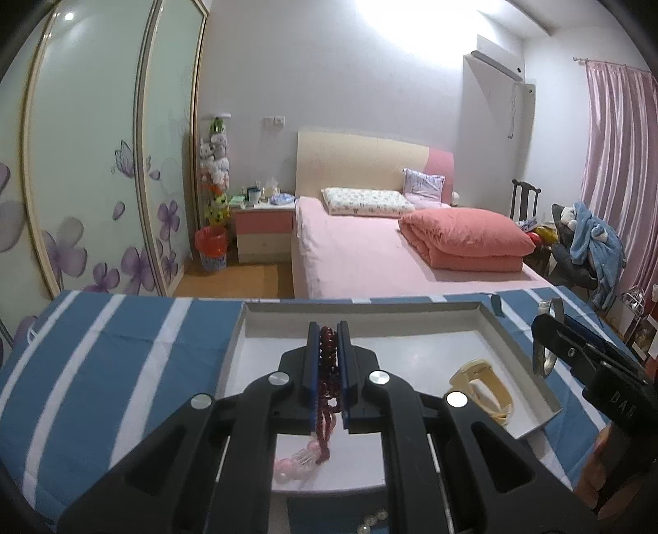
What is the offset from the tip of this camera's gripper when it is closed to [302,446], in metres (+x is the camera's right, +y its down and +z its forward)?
(-0.021, 0.109, 0.036)

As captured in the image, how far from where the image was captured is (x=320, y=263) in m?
1.11

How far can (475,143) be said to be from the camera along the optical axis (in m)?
2.05

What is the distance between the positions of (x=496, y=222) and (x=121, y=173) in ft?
6.42

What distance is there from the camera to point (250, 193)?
1821 millimetres

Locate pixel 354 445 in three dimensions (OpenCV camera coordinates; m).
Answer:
(0.021, 0.147, 0.171)

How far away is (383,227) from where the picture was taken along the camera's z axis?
1.57 meters

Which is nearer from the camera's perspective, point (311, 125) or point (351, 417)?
point (351, 417)

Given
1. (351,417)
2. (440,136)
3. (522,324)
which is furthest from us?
(440,136)

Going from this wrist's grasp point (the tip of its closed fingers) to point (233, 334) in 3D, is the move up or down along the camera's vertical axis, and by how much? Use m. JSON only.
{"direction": "down", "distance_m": 0.032}

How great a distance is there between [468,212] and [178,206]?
191.6 cm

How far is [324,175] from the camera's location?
77.52 inches

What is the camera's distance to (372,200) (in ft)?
5.78

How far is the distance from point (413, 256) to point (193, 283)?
1467mm

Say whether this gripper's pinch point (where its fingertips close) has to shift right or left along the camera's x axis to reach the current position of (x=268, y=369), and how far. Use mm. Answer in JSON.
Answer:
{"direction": "left", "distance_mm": 61}

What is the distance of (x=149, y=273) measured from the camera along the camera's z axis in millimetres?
1229

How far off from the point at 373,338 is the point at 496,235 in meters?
1.16

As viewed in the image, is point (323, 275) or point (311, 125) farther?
point (311, 125)

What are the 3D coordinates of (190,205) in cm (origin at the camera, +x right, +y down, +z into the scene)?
(-114.6, -52.3, 183.2)

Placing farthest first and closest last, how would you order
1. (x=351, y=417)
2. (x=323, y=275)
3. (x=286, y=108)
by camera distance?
1. (x=286, y=108)
2. (x=323, y=275)
3. (x=351, y=417)

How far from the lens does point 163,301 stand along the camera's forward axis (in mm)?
312

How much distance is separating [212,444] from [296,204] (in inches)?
74.59

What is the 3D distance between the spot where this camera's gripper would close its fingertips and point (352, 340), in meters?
0.17

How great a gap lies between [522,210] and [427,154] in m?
1.17

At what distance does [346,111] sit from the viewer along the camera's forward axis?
71.18 inches

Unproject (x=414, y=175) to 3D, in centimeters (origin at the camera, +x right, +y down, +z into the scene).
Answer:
(73.2, -79.4, 197.2)

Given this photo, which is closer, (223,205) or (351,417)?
(351,417)
